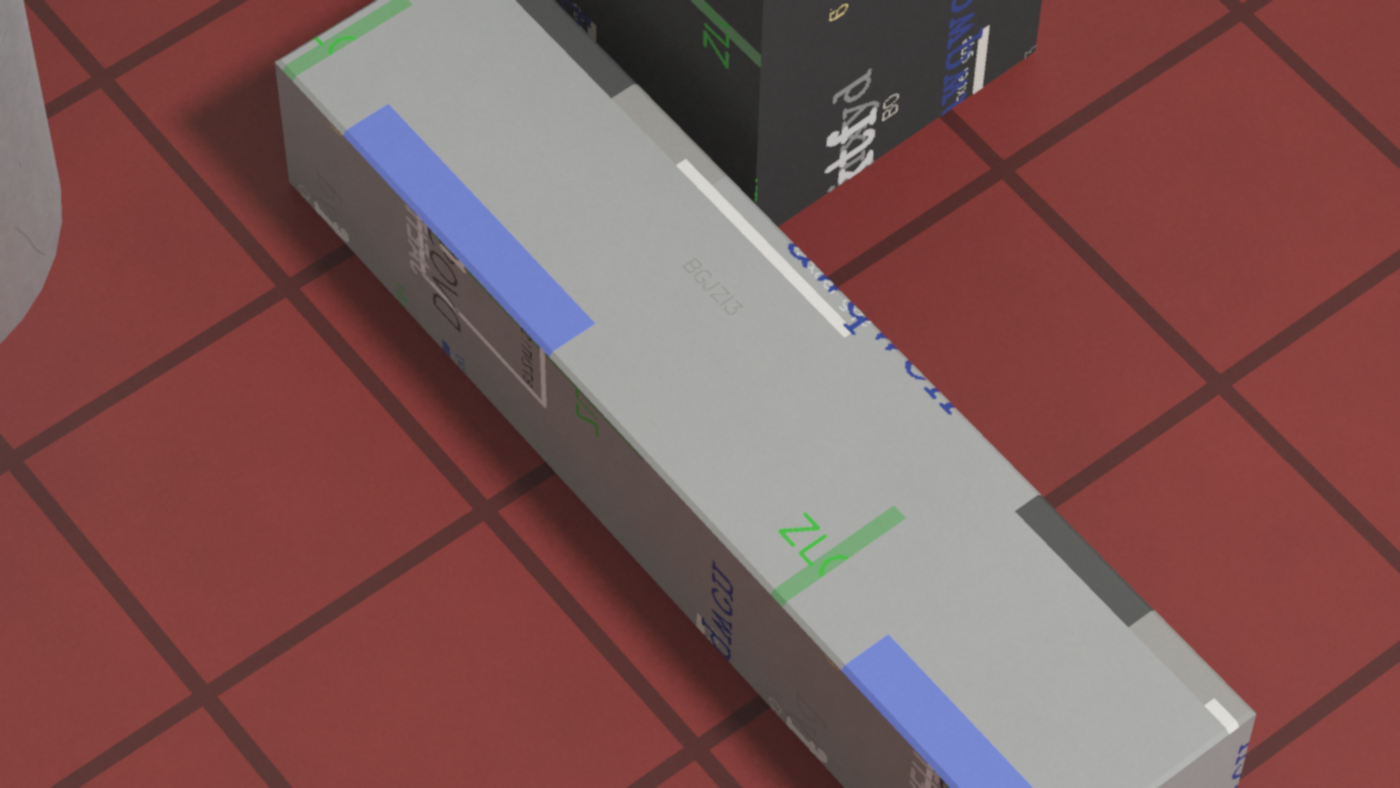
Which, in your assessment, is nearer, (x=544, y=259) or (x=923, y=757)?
(x=923, y=757)

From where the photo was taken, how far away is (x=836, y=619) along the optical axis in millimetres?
646

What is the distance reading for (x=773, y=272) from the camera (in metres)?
0.680

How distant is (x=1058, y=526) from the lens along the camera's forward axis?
2.149ft

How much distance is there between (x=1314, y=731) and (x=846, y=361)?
9.6cm

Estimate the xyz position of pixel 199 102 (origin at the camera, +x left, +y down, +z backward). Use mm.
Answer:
(88, -51, -741)

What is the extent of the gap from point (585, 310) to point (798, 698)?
0.232 feet

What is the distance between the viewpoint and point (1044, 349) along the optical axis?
28.17 inches

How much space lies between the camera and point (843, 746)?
0.660 m

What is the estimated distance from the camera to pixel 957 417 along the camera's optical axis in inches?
26.20

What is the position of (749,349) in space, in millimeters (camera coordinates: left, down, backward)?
(-8, -7, -672)

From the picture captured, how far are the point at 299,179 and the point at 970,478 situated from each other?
0.454 feet

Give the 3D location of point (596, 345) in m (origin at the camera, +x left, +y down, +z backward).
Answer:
(0.016, -0.008, -0.672)

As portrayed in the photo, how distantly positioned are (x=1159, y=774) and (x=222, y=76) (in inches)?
8.67

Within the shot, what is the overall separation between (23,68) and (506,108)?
7.9 cm

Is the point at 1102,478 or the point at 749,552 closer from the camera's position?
the point at 749,552

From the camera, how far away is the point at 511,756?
2.207ft

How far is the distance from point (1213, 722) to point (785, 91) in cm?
13.1

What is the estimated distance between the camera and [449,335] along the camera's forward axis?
2.317 feet

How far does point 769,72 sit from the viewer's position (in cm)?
68.6
